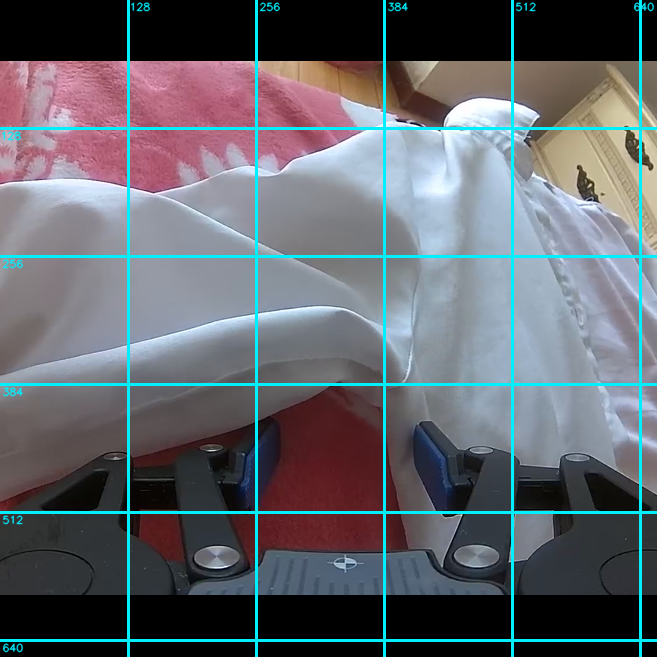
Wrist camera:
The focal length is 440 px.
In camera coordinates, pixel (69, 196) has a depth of 11.1 cm.
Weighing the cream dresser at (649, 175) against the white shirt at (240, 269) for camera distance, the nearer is the white shirt.
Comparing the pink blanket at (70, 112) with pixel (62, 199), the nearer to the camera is pixel (62, 199).
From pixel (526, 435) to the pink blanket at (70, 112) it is 27.2 cm.
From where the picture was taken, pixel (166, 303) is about 13.1 cm away.
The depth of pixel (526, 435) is 19.7 cm.
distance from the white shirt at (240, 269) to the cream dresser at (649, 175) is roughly 105.7 cm
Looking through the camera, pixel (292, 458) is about 15.5 cm away.
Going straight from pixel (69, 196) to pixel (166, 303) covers 4.6 cm.
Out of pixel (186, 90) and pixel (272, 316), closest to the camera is pixel (272, 316).
